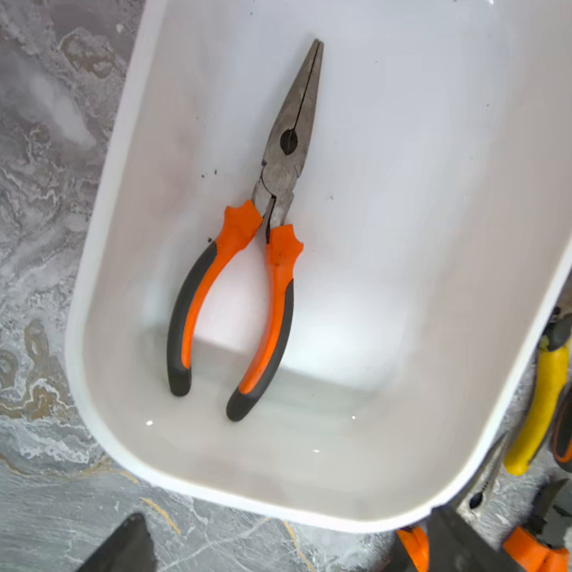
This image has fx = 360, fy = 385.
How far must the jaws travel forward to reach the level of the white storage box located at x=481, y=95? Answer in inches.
About 5.7 in along the axis.
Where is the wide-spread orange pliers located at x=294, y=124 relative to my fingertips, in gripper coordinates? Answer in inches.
The hand-frame displacement from the fingertips to the wide-spread orange pliers located at x=294, y=124 is 0.1 in to the right, 3.4 in up and 4.6 in forward.
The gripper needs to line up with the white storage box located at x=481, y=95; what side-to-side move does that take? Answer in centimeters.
Roughly 9.5 cm to the right for the white storage box located at x=481, y=95.
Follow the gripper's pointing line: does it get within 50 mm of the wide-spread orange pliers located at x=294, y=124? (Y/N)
N
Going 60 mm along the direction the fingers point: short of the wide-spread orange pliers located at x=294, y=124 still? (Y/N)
Y
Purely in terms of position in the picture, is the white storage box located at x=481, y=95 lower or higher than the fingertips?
In the picture, the white storage box located at x=481, y=95 appears higher than the fingertips.
